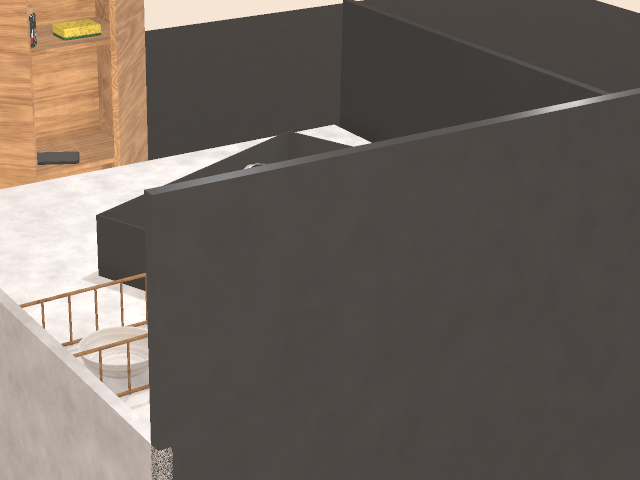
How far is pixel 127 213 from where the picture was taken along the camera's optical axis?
2.659 meters

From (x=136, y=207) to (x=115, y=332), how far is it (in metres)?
0.389

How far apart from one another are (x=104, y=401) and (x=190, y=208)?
1.186ft

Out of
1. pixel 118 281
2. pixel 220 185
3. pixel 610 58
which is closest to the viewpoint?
pixel 220 185

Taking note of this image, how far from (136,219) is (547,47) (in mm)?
4941

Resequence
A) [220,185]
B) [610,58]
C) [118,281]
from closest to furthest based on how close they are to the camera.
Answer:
[220,185] < [118,281] < [610,58]

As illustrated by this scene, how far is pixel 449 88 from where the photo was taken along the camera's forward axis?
3114 mm

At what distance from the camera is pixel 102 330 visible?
2.341 meters

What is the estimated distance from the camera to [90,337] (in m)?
2.325

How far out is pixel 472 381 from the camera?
2120 millimetres

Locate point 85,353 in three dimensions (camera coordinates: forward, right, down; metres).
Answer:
(2.158, -0.352, 0.170)

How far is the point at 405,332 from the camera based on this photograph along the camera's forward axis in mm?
2007

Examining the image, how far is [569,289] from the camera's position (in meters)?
2.173

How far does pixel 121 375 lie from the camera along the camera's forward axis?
7.382 ft

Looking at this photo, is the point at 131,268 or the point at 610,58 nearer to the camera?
the point at 131,268

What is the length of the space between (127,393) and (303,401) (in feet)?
1.311

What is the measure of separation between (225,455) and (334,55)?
531.7cm

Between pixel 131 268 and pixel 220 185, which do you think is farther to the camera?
pixel 131 268

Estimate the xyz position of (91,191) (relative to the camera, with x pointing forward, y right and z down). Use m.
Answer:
(3.031, -0.482, -0.102)

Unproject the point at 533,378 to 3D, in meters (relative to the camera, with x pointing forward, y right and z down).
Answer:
(2.196, 0.326, 0.212)

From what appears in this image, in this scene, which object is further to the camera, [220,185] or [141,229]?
[141,229]

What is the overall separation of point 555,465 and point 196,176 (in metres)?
0.937

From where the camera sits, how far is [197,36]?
7342 mm
